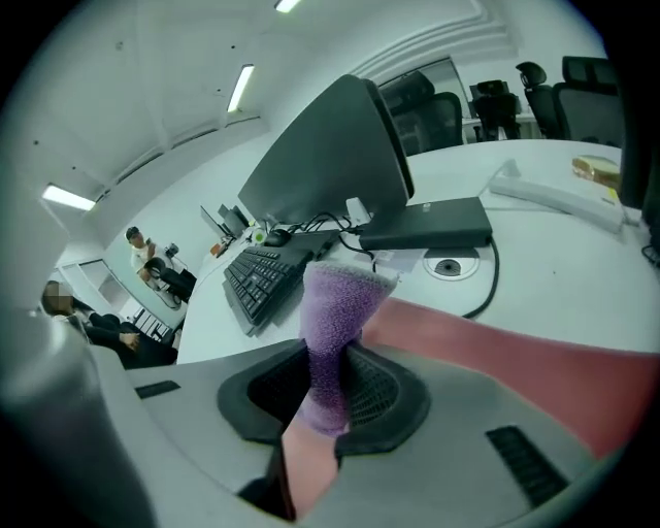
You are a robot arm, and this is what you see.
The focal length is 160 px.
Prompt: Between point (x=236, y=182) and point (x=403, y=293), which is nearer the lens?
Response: Point (x=403, y=293)

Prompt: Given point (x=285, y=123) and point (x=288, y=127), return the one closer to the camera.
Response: Point (x=288, y=127)

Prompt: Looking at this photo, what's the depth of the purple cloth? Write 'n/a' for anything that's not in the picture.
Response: Roughly 8.6cm

